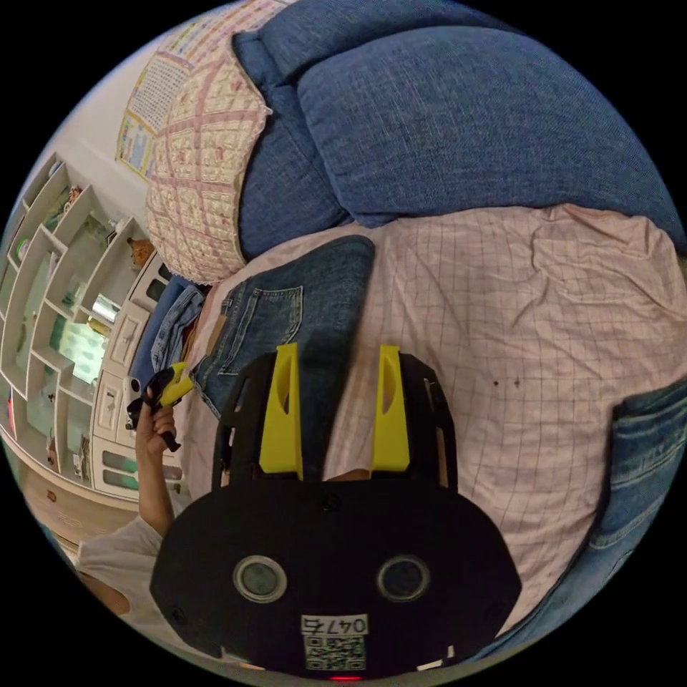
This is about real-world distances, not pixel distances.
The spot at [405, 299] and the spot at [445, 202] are 0.218 m apart.
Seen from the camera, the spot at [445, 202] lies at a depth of 0.292 m.
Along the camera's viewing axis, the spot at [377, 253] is 0.382 m out.
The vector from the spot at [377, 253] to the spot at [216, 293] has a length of 0.838 m.
